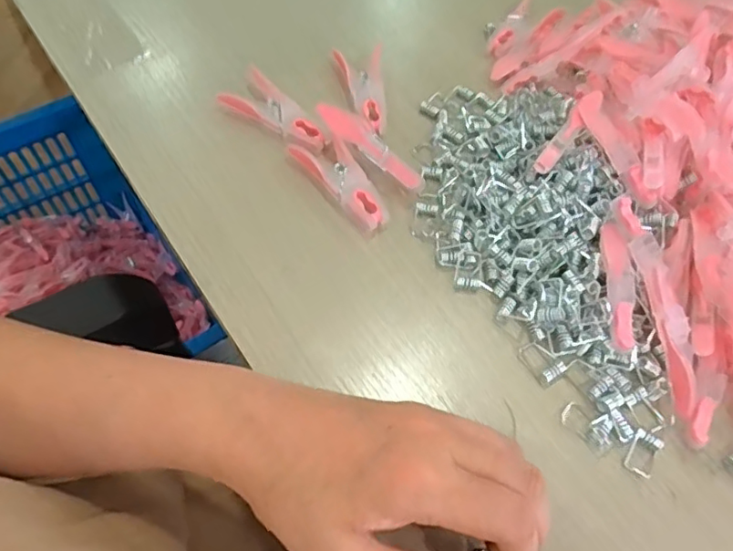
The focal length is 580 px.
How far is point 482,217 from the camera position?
343mm

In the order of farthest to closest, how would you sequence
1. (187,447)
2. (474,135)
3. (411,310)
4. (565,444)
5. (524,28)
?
(524,28) > (474,135) > (411,310) > (565,444) > (187,447)

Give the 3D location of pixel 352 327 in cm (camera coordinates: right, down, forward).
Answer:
(-0.8, 2.9, 32.0)

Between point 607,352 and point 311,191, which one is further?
point 311,191

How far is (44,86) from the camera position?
119.2 cm

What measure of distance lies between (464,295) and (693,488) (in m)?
0.145

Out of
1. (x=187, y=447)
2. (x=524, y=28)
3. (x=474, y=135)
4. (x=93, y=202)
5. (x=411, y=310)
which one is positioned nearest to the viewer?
(x=187, y=447)

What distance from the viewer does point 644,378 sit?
12.01 inches

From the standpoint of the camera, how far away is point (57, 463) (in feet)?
0.850

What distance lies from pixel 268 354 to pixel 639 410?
19.5cm

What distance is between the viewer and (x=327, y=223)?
34.7 centimetres

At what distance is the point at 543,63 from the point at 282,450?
31.9 centimetres

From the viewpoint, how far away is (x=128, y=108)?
0.378 meters

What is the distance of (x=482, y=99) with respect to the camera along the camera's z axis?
15.73 inches

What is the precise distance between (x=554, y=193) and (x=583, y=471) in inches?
6.01

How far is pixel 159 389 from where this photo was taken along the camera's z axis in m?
0.252

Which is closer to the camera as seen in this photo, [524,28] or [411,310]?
[411,310]

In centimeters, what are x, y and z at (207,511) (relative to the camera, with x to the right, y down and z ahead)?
(-9.6, 14.3, 35.2)

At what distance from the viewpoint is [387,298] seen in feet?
1.075

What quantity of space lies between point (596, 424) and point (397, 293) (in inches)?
4.81

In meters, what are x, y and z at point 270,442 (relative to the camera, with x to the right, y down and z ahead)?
(-0.038, 0.066, 0.231)

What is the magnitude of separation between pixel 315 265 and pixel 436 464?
0.155 meters

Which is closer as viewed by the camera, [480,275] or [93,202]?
[480,275]
